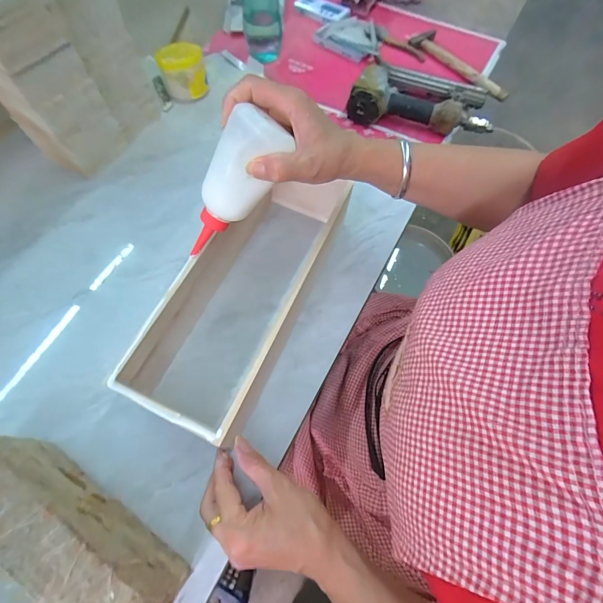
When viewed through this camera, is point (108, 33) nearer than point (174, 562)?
No

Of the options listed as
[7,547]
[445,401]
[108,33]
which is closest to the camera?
[445,401]

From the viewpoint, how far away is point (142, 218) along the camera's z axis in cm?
48.6

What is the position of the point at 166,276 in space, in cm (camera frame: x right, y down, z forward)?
(-18.6, -3.4, 45.0)

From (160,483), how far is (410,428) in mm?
284

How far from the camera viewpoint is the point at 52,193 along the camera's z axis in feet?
1.633

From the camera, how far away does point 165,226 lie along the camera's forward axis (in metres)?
0.481

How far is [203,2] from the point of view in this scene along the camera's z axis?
2.663 feet

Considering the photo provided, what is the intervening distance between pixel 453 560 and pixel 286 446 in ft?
0.759

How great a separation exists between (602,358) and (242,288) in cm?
36.6

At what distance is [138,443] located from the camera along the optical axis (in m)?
0.362

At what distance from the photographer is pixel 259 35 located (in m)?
0.730

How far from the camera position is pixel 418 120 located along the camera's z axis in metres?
0.590

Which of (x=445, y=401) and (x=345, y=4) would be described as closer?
(x=445, y=401)

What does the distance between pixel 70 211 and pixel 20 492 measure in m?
0.389

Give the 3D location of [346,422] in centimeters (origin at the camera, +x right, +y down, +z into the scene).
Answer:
(5.5, 14.8, 39.8)

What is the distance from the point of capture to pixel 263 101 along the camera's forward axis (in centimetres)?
28.7

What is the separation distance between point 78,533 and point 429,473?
0.853ft

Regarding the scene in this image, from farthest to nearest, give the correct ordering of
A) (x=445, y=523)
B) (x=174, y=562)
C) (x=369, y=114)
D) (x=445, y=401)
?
1. (x=369, y=114)
2. (x=174, y=562)
3. (x=445, y=401)
4. (x=445, y=523)

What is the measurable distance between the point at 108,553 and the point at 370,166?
39.9cm

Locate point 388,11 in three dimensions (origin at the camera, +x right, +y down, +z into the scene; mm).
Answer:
(212, -706, 791)

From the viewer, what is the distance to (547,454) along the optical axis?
14.1cm

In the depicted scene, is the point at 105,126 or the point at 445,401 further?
the point at 105,126
